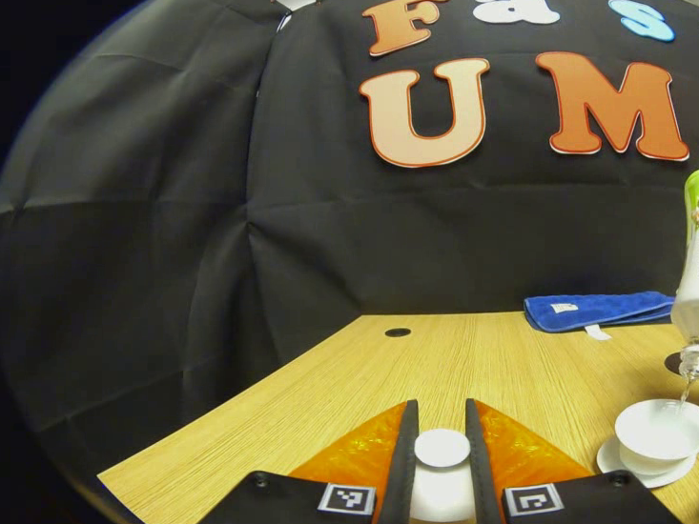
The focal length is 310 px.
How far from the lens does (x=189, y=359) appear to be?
0.568m

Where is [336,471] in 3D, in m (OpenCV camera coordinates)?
(-0.011, 0.079, 0.082)

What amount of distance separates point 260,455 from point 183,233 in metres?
0.532

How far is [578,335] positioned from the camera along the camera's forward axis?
433 mm

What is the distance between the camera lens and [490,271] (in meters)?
0.655

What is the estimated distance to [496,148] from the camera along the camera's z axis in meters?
0.587

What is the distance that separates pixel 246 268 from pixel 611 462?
2.699 feet

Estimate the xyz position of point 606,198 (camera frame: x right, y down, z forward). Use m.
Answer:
(0.541, -0.173, 0.477)

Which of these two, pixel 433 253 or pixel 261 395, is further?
pixel 433 253

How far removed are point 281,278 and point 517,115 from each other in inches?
29.44

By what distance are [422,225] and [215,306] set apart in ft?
1.759

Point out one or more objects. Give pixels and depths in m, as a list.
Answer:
- white teacup lid [442,449]: 0.091 m

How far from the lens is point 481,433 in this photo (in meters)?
0.094

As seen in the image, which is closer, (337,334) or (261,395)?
(261,395)

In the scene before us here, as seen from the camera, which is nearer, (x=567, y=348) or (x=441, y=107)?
(x=567, y=348)

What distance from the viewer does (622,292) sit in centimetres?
49.3

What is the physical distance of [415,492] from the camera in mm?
75

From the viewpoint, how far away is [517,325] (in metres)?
0.567
